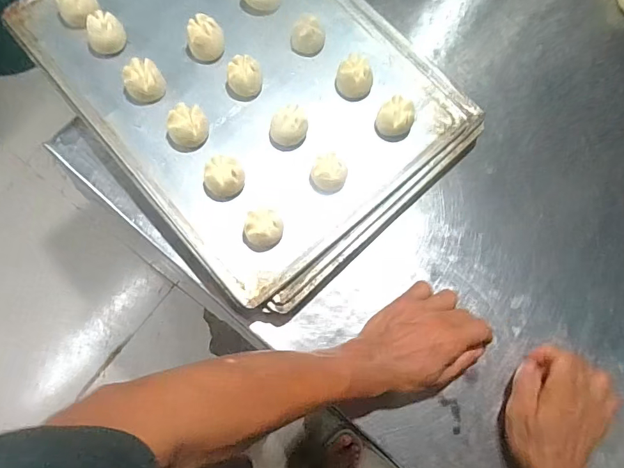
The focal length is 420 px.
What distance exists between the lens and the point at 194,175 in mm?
456

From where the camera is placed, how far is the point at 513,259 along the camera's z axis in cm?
49.2

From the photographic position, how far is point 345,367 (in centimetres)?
37.8

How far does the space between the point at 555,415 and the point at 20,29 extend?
2.282 ft

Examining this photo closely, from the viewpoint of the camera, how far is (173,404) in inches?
10.58

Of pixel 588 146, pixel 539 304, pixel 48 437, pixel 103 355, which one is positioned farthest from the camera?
pixel 103 355

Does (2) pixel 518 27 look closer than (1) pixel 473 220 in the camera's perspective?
No

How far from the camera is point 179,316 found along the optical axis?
120.0cm

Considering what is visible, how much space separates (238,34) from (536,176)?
0.401m

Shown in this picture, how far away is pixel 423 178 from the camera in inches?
18.72

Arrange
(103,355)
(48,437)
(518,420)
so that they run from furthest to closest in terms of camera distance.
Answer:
(103,355) → (518,420) → (48,437)

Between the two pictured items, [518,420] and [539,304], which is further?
[539,304]

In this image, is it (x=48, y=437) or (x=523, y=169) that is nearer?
(x=48, y=437)

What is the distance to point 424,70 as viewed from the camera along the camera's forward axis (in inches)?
19.77

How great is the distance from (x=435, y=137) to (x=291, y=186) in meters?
0.174

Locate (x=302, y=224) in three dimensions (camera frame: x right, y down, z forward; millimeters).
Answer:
(-10, -11, 452)

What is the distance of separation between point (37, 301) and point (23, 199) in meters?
0.300

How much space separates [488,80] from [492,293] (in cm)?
27.3

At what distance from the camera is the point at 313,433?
113.5 centimetres

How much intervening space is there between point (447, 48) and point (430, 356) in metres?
0.394

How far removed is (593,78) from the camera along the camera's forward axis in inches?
21.74

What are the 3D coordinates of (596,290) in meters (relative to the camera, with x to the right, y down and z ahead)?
(0.330, 0.065, 0.490)

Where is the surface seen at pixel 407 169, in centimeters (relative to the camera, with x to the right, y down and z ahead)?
(10.6, -7.2, 46.9)
